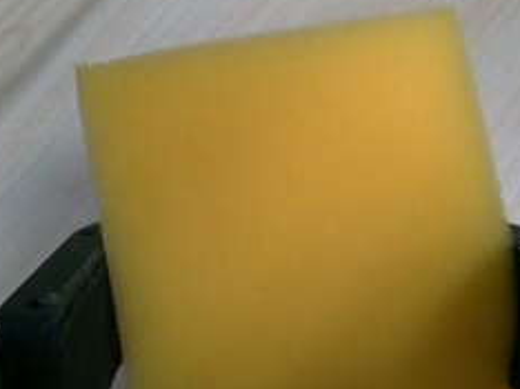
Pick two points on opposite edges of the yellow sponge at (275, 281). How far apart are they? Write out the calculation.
True size: about 6.7 cm
Opposite edges: (117, 310), (506, 241)
Size in the image = sqrt((506 - 117)^2 + (310 - 241)^2) = 395 px
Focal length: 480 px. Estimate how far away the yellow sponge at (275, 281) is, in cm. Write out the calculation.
Distance = focal length * true size / size in the image = 480 * 6.7 / 395 = 8.1 cm
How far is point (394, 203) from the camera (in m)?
0.08
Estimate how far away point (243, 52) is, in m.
0.08
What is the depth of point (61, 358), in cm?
6.4
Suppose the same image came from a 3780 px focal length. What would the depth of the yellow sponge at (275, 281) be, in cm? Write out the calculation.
Distance = focal length * true size / size in the image = 3780 * 6.7 / 395 = 64.1 cm
